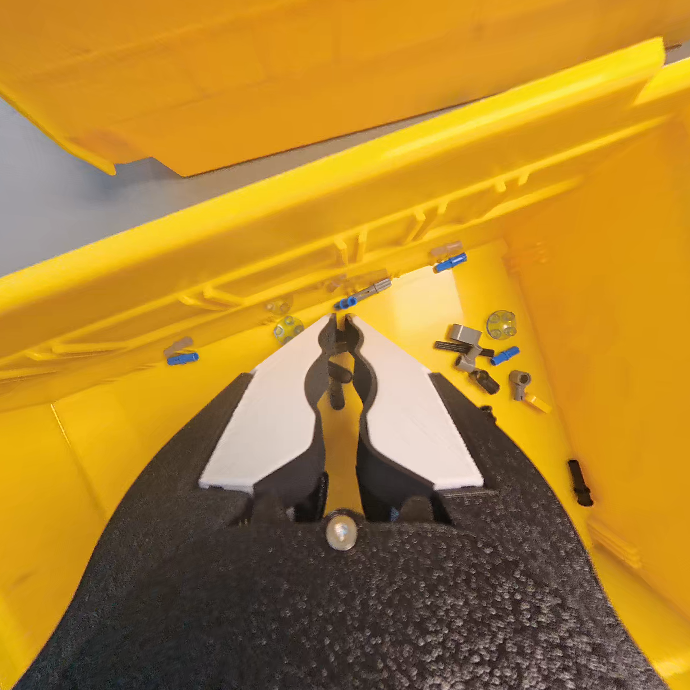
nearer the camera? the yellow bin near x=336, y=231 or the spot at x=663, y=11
yellow bin near x=336, y=231
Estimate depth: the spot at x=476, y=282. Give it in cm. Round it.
15
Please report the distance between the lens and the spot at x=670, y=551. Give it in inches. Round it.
5
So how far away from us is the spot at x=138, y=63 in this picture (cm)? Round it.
8
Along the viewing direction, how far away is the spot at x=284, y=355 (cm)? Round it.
10
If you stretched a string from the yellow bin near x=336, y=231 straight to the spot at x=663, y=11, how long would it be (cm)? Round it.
17
